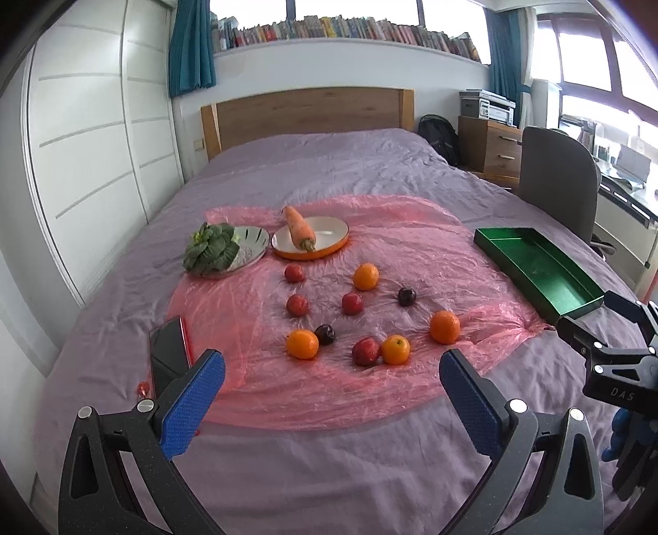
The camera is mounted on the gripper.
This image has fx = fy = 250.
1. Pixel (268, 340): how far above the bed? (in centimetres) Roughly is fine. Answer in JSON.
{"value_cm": 0}
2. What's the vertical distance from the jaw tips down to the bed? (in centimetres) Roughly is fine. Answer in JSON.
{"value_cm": 16}
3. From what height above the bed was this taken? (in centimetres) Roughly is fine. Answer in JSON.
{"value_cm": 27}
